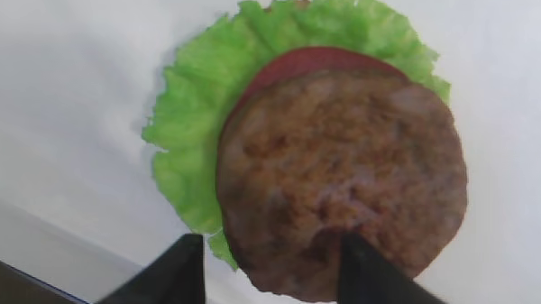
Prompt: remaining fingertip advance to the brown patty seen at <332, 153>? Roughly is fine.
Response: 4 centimeters

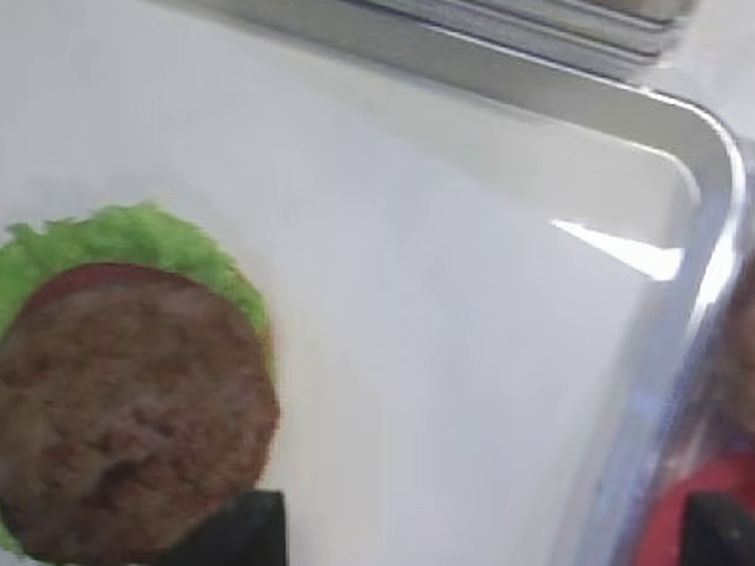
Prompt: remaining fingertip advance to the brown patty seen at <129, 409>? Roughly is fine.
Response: 16 centimeters

